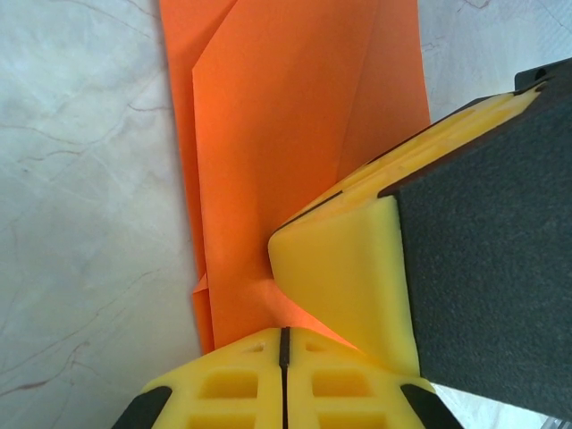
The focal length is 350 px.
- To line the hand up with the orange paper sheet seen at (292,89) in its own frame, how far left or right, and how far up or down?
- 0.2 cm to the right, 6.2 cm up
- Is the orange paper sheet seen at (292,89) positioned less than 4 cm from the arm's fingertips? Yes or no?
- no
